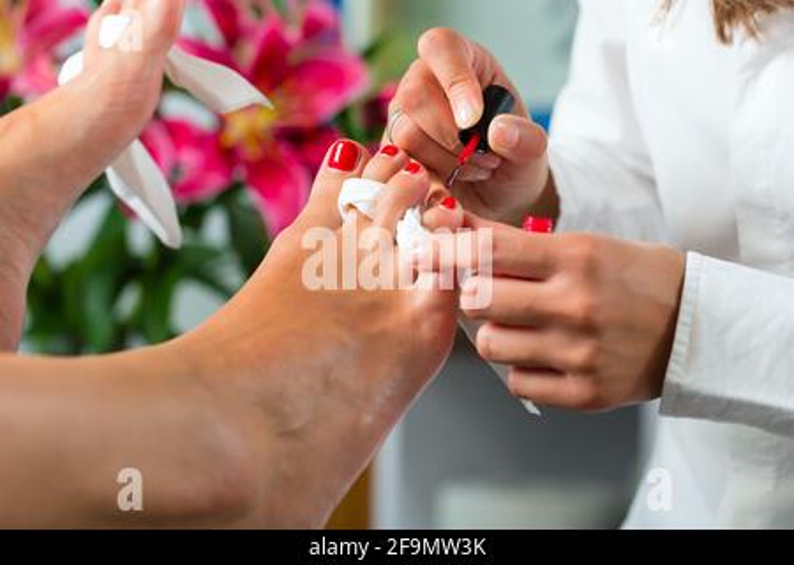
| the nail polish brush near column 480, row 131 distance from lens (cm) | 97.9 |
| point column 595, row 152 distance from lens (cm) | 113.5 |
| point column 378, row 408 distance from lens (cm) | 92.1 |
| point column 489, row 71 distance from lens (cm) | 103.0 |
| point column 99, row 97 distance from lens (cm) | 105.1 |
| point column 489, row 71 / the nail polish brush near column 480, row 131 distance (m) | 0.062 |
